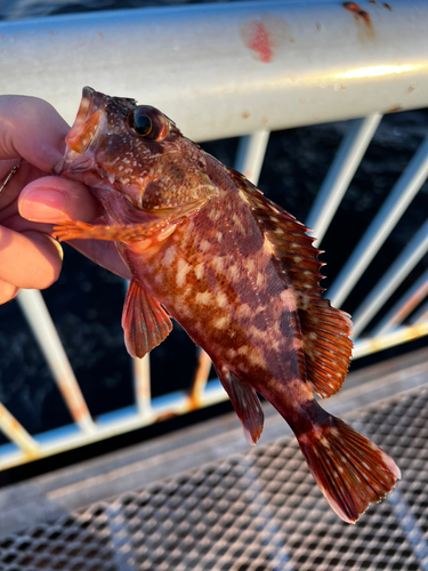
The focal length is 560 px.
Depth estimate for the vertical railing bar seen at column 251, row 173, please. Answer: 930 mm.
